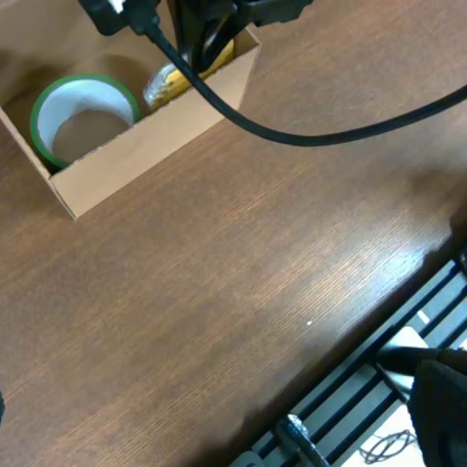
In image terms, is the box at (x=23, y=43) left of the end effector? Reply YES or NO.

YES

gripper pushed 200 mm where it points... still short of the box? Reply YES or NO.

YES

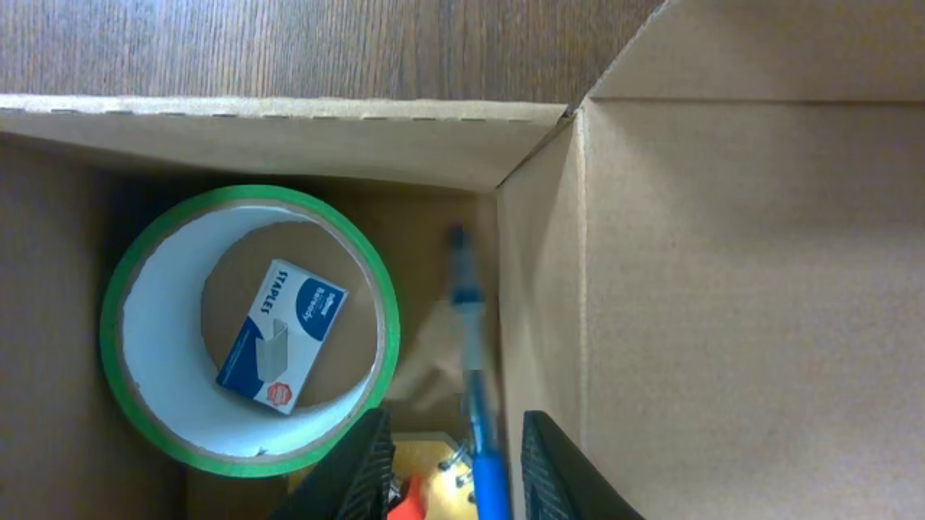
In image terms, is the box at (x=297, y=305) left of the end effector? Reply YES or NO.

YES

gripper pushed 50 mm where it points... still short of the blue pen? Reply YES or NO.

YES

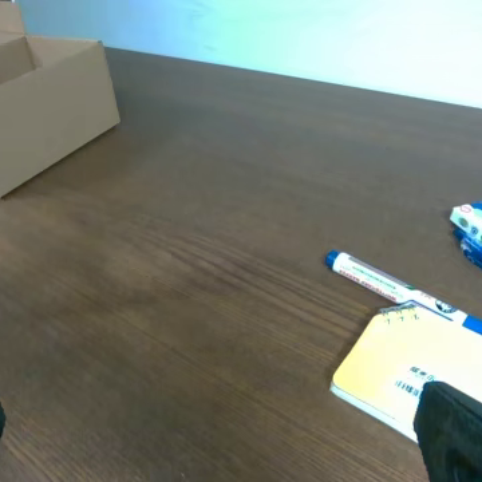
In image terms, is the box at (x=2, y=99) left of the end effector? Reply YES or NO.

YES

gripper pushed 820 mm where it points... still short of the box at (x=2, y=99)? Reply YES or NO.

NO

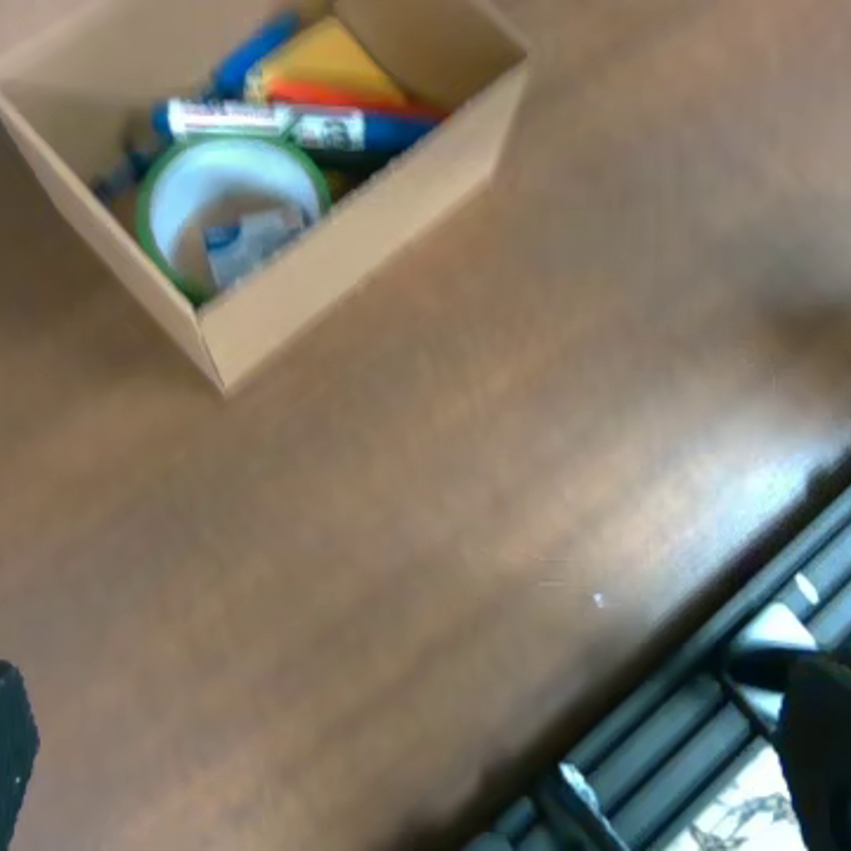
In image terms, is the box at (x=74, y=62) left of the end effector? Reply YES or NO.

YES

gripper pushed 100 mm where it points... still short of the box? Reply YES or NO.

YES

